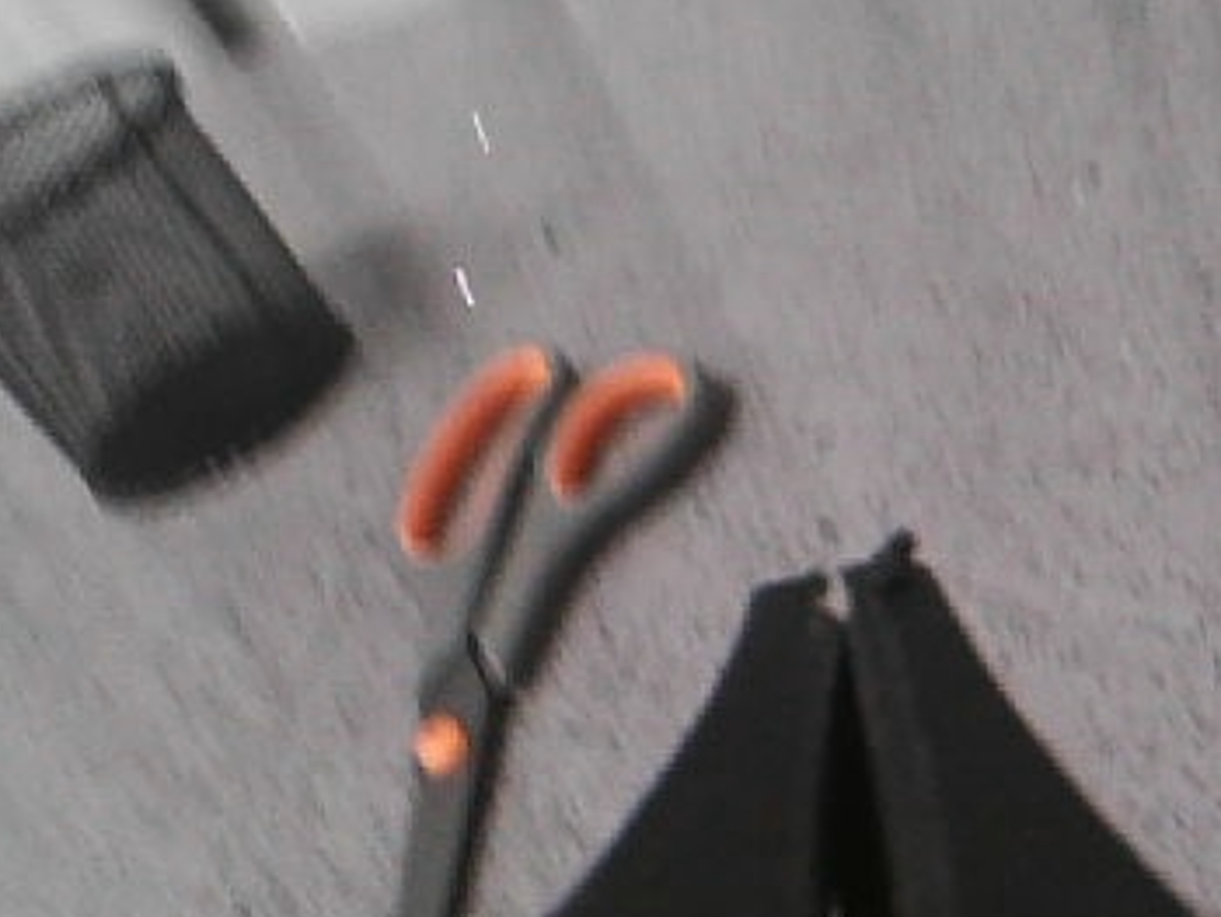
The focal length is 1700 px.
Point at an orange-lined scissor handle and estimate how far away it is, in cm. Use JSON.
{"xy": [514, 378], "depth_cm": 43.0}
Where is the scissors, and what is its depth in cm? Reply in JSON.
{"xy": [538, 455], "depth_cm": 40.0}
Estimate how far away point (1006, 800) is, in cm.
8.2
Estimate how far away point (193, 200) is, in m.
0.459
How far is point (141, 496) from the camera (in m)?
0.470
